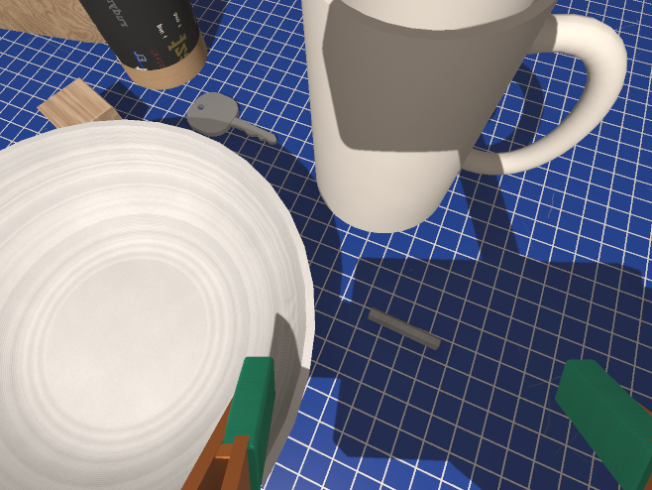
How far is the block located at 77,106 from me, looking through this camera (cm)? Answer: 18.8 centimetres
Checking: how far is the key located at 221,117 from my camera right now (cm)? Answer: 21.3 centimetres
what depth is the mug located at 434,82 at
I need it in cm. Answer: 9.5 centimetres
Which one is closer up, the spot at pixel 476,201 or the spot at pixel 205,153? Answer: the spot at pixel 205,153
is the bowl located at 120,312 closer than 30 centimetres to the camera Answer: yep
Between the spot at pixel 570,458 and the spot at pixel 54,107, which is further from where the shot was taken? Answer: the spot at pixel 54,107
